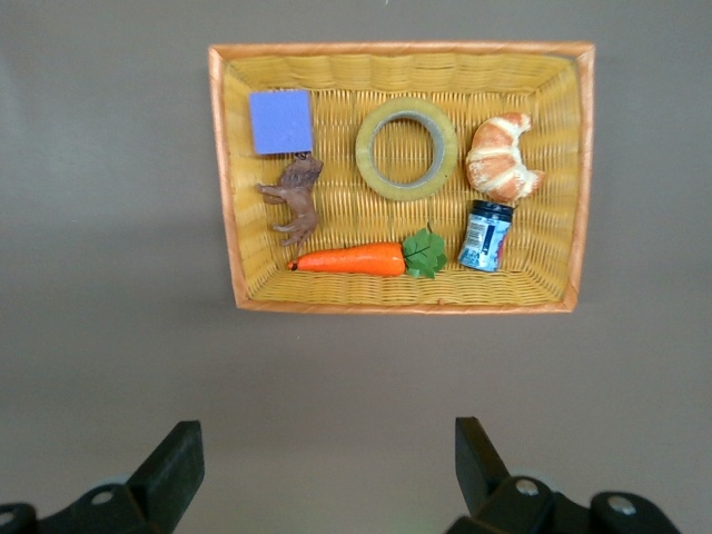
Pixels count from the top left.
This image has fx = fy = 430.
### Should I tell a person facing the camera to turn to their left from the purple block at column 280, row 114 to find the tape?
yes

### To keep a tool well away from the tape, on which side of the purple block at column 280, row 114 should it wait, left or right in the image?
left

